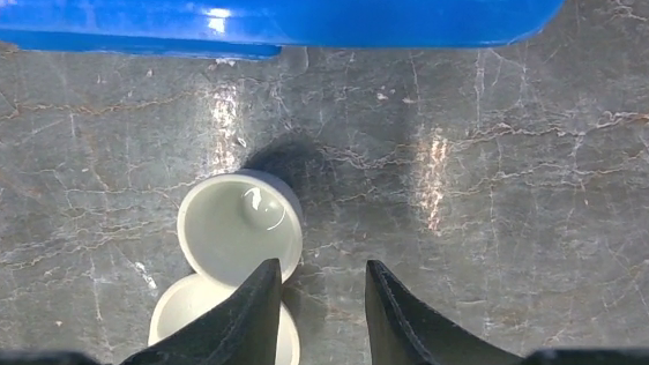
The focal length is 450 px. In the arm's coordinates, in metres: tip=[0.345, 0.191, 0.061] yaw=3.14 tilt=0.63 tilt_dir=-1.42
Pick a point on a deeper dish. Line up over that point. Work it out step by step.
Deeper dish: at (243, 231)
Spot straight below the gripper: (336, 229)
Gap right in the image ≈ -0.039 m
Gap up in the image ≈ 0.000 m
Image right, in the arm's axes = (cos(yaw), sin(yaw)) = (cos(3.14), sin(3.14)) = (-1.000, 0.002)
Image up, in the arm's axes = (-sin(yaw), cos(yaw)) = (-0.002, -1.000)
Move = gap right · image right + gap up · image up = -0.039 · (-1.000, 0.002) + 0.000 · (-0.002, -1.000) = (0.039, 0.000) m
New position = tip + move = (0.345, 0.191) + (0.039, 0.000) = (0.384, 0.191) m
Length of the move = √(0.039² + 0.000²) = 0.039 m
Lined up before moving (within 0.02 m)? 0.039 ≥ 0.02, so no
